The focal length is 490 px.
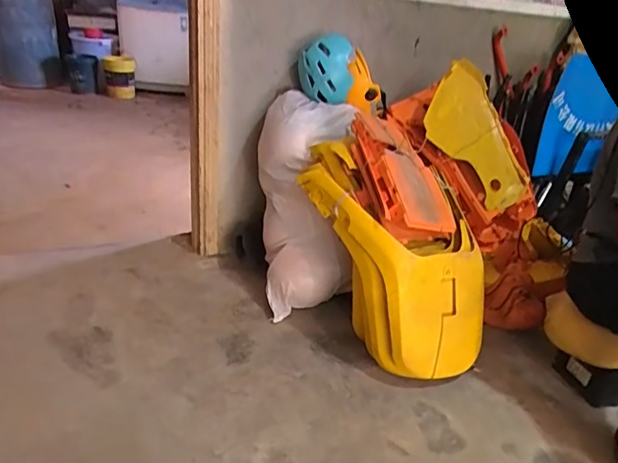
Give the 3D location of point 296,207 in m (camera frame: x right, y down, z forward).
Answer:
(-0.045, -0.086, 1.722)

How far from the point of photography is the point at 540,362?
154.3 centimetres

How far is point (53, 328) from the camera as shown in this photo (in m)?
1.592

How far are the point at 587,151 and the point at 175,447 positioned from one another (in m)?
1.912

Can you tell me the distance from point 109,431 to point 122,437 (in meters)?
0.039

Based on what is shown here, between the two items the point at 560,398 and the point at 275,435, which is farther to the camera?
the point at 560,398

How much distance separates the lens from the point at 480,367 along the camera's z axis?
1491 mm

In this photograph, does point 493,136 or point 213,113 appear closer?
point 493,136

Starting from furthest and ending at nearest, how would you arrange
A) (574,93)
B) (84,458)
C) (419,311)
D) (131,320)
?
1. (574,93)
2. (131,320)
3. (419,311)
4. (84,458)

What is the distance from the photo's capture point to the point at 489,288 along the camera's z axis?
1.608 meters

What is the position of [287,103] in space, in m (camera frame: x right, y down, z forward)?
(-0.081, -0.494, 1.884)

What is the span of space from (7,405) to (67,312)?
0.522 m

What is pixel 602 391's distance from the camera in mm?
1384

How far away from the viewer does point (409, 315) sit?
1363 mm

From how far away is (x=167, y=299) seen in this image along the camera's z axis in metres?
1.732

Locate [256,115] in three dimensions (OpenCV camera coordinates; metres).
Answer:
(-0.246, -0.545, 2.300)

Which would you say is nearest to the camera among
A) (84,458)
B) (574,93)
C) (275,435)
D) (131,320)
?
(84,458)

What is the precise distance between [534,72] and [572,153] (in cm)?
46.0

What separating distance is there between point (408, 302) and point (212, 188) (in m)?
1.312

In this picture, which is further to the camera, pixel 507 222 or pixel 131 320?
pixel 507 222

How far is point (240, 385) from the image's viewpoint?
1334 millimetres

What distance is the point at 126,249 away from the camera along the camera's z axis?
2090 mm

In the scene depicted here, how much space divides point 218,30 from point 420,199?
1414 mm
